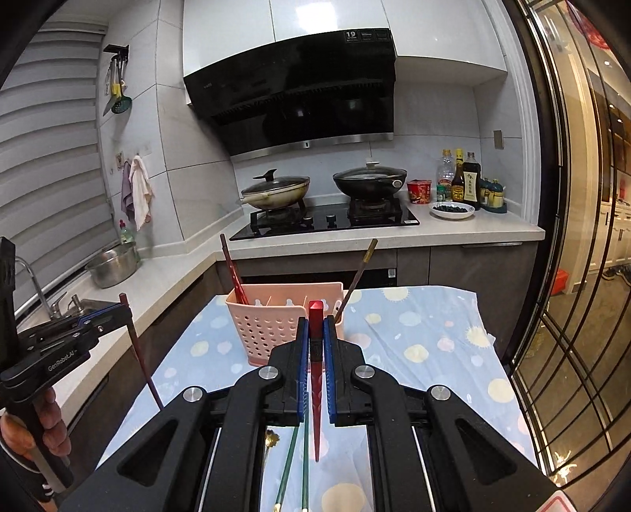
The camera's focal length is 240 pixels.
Q: Tell me the distance from the viewpoint to pixel 245,240. Report lengths in inches. Digits only.
A: 36.9
Q: Which of pixel 206,290 or pixel 213,193 is the shorter distance from the camera?
A: pixel 206,290
Q: I'm trying to tell which is farther from the camera, pixel 395,84 or pixel 337,83.
A: pixel 395,84
Q: Find the depth of pixel 234,120. Report lengths in inches. Digits only.
A: 40.1
